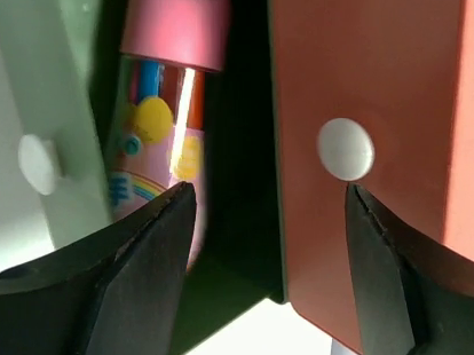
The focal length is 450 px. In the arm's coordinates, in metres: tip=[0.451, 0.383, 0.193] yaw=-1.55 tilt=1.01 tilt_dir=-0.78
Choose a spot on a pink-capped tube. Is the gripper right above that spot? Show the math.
Pink-capped tube: at (163, 115)
Spot straight below the gripper: (153, 153)
Gap right in the image: about 0.005 m
Gap up in the image: about 0.016 m
Image right, in the arm's axes = (cos(yaw), sin(yaw)) = (cos(-1.55), sin(-1.55)) = (0.021, -1.000)
Image up, in the arm's axes = (-sin(yaw), cos(yaw)) = (1.000, 0.021)
Move = gap right * image right + gap up * image up = 0.005 * (0.021, -1.000) + 0.016 * (1.000, 0.021) = (0.016, -0.005) m
Target = tip + move = (0.451, 0.383) + (0.016, -0.005) = (0.467, 0.378) m
Distance to move = sqrt(0.016^2 + (-0.005)^2) = 0.017 m
Lined up (within 0.02 m)? 0.017 < 0.02, so yes
